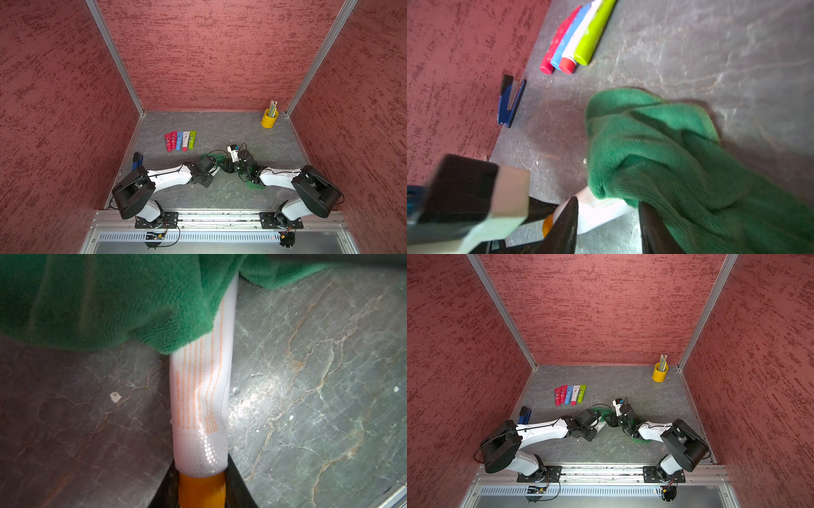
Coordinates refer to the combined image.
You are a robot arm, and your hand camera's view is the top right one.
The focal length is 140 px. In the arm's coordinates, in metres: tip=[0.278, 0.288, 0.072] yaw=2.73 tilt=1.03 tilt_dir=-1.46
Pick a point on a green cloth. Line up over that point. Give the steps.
Green cloth: at (660, 154)
Where the gripper would land: (616, 204)
Gap right in the picture ≈ 0.029 m
Gap up in the picture ≈ 0.033 m
Picture right, in the arm's axes = (cos(yaw), sin(yaw)) = (cos(2.73), sin(2.73)) = (-0.916, 0.400)
Picture up, in the arm's axes = (-sin(yaw), cos(yaw)) = (-0.400, -0.916)
Move = gap right × picture right + gap up × picture up = 0.029 × (-0.916, 0.400) + 0.033 × (-0.400, -0.916) = (-0.040, -0.019) m
New position = tip + move = (0.278, 0.288) + (-0.040, -0.019) = (0.238, 0.269) m
Distance to move = √((-0.040)² + (-0.019)²) = 0.044 m
Lined up before the move (within 0.02 m)? 0.044 ≥ 0.02, so no
